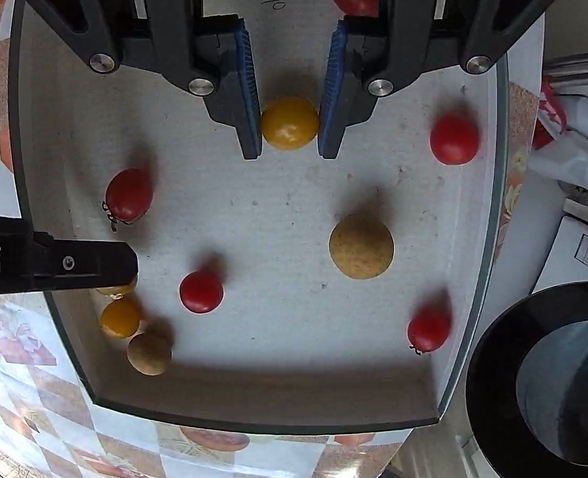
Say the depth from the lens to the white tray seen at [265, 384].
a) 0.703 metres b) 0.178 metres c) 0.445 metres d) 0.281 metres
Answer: b) 0.178 metres
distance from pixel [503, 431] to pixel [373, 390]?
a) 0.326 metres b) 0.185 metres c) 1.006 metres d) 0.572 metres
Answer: a) 0.326 metres
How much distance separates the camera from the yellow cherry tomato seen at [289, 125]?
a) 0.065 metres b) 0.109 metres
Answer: b) 0.109 metres
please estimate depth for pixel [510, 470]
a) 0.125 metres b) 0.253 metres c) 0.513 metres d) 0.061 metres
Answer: b) 0.253 metres
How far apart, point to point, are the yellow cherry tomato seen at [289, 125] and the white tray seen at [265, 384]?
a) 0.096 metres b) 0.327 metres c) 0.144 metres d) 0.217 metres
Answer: c) 0.144 metres
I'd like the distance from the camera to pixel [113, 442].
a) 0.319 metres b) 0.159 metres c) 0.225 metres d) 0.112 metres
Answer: c) 0.225 metres
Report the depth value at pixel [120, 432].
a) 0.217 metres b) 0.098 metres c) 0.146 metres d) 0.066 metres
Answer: a) 0.217 metres
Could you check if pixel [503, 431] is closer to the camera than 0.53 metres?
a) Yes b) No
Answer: a) Yes
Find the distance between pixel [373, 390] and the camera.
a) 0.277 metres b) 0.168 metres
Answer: b) 0.168 metres
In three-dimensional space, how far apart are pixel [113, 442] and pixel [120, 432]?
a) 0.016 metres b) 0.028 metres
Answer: b) 0.028 metres
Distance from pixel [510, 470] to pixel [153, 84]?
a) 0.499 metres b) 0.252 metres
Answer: a) 0.499 metres
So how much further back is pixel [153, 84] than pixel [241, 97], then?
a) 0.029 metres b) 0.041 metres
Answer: b) 0.041 metres
